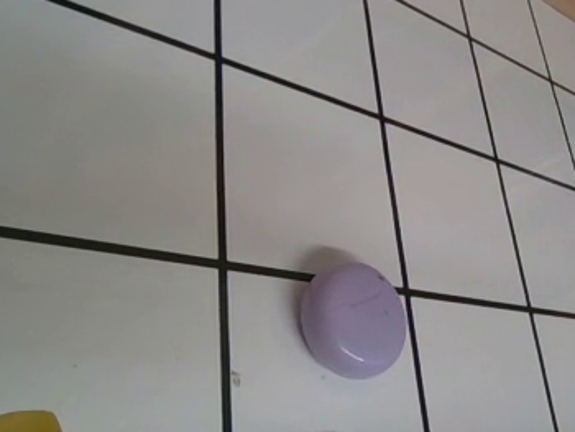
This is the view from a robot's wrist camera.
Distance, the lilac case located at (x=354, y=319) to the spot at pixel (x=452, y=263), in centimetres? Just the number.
10.3
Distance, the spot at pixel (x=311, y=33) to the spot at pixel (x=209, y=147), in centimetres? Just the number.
10.7
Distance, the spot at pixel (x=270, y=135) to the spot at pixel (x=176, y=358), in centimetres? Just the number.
11.4
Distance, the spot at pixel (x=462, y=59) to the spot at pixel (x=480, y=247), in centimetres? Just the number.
14.3
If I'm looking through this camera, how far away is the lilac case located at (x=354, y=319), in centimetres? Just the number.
26.2
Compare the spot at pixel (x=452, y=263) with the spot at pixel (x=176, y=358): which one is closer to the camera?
spot at pixel (x=176, y=358)
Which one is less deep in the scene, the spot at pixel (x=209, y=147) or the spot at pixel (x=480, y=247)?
spot at pixel (x=209, y=147)
